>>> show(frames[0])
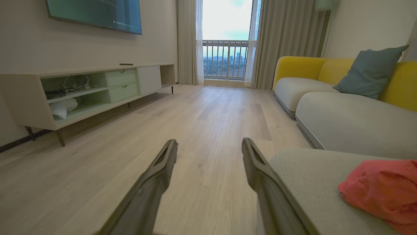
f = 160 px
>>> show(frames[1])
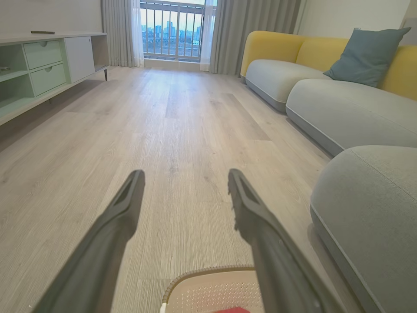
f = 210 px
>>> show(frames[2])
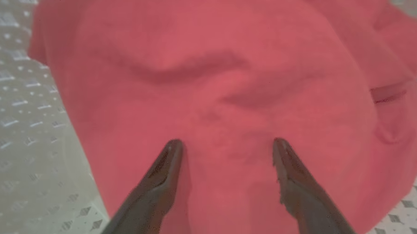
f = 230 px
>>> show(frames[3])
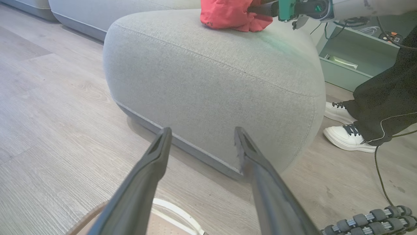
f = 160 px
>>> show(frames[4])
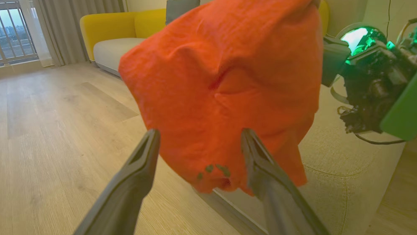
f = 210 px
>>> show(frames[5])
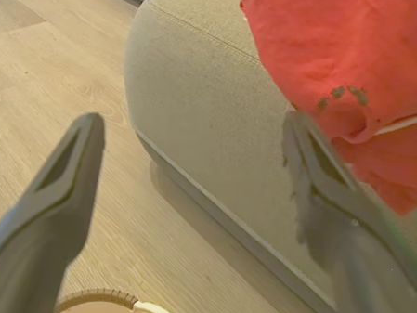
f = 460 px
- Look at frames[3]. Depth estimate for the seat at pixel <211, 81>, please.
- I'd say 1.0 feet.
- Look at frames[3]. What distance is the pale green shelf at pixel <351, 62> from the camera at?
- The camera is 4.5 feet from the pale green shelf at pixel <351, 62>.
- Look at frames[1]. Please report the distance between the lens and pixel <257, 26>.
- Pixel <257, 26> sits about 11.5 feet away.
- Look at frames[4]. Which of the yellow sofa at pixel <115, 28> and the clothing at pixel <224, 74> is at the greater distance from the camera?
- I think the yellow sofa.
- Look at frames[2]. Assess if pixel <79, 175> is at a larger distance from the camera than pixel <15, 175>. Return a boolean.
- True
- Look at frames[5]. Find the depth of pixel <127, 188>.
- 2.6 feet from the camera.
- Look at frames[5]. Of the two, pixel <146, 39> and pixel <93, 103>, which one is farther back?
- Pixel <93, 103> is the farther one.
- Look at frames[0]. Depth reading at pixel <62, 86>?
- 3.9 feet, roughly.
